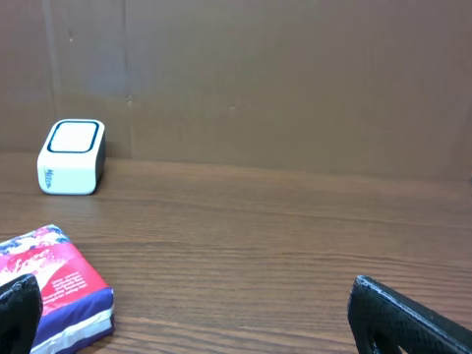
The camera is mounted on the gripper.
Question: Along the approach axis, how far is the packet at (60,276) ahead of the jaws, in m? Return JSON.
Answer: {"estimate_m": 0.136}

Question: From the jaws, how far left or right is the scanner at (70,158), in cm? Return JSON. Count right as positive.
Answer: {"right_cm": -19.1}

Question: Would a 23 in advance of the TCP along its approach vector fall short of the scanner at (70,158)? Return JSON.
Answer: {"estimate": false}

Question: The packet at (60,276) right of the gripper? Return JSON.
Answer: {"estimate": false}

